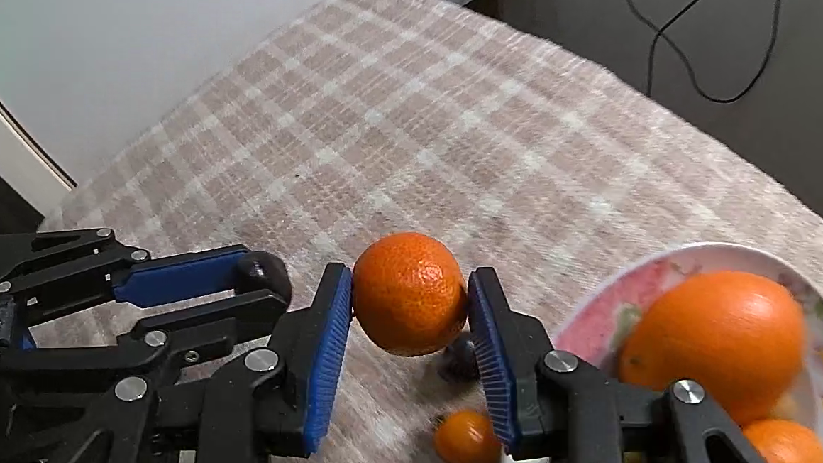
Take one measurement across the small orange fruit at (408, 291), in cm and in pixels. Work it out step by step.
True span: about 3.7 cm
Edge pixels: (400, 233), (418, 355)
Span in pixels = sqrt((418 - 400)^2 + (355 - 233)^2) = 123 px
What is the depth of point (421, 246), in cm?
12.6
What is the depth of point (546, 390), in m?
0.073
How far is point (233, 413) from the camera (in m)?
0.062
